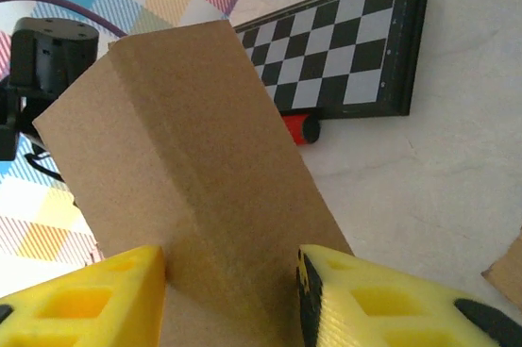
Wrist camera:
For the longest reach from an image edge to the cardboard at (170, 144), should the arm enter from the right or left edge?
right
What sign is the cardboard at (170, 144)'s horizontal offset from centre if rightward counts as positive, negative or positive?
negative
